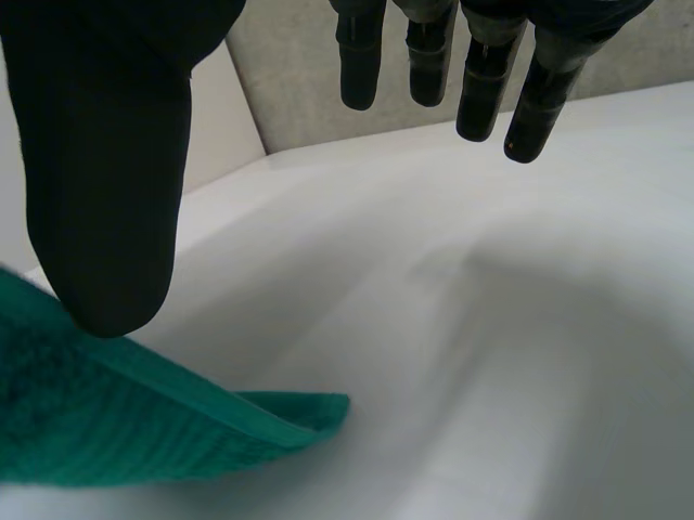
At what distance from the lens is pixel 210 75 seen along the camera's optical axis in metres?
0.77

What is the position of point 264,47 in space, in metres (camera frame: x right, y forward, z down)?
(-0.143, 0.766, -0.378)

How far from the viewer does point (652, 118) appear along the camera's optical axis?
0.39 m

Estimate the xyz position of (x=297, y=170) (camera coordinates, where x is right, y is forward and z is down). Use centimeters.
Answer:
(-6.8, 63.7, -12.8)

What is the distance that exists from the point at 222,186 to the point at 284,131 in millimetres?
210

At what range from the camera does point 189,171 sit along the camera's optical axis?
742 mm

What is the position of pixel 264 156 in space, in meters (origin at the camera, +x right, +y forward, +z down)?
(-0.160, 0.866, -0.203)

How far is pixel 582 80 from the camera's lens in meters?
0.51

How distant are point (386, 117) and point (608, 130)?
365mm

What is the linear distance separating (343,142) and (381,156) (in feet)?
0.62

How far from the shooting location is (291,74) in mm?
763

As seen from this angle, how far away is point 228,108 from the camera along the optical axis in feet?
2.62

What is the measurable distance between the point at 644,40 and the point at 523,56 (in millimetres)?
127

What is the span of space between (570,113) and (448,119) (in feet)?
0.61

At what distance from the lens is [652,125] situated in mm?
372

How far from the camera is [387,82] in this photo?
2.175ft

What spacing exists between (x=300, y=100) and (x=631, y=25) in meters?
0.51

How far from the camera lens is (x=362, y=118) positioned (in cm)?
72.1
